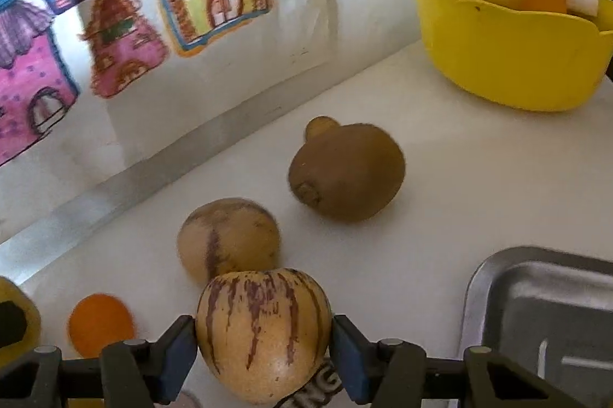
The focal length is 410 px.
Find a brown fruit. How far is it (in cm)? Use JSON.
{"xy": [263, 327], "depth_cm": 12.1}
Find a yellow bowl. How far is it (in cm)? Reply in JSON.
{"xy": [533, 60], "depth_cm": 22.0}
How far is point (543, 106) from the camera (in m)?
0.254
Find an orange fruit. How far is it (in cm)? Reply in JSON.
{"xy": [99, 322], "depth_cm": 17.7}
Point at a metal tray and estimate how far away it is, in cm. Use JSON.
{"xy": [591, 324], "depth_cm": 15.0}
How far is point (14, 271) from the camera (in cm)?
22.4
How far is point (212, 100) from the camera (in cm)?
25.8
